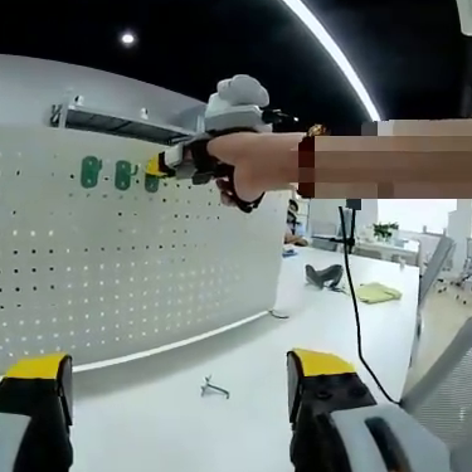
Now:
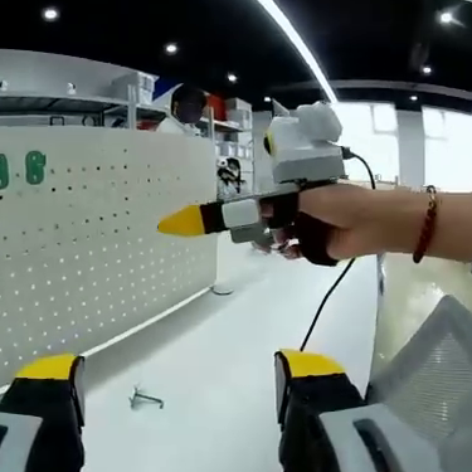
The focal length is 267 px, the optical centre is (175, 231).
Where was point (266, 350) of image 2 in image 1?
hidden
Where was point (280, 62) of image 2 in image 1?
[339, 104]
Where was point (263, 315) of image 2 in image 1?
[315, 336]
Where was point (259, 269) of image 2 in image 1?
[312, 300]
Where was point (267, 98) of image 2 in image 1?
hidden
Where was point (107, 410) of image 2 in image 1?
[179, 395]
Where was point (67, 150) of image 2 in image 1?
hidden
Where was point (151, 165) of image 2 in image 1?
hidden
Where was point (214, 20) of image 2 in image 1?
[279, 59]
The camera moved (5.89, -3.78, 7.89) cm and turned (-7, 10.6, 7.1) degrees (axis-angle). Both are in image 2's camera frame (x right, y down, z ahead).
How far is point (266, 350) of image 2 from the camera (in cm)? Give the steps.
In image 1: hidden, so can't triangulate
Estimated depth ≈ 41.2 cm
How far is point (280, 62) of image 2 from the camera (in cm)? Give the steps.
In image 1: (339, 104)
Lens distortion: too large to triangulate
Estimated depth ≈ 363.7 cm
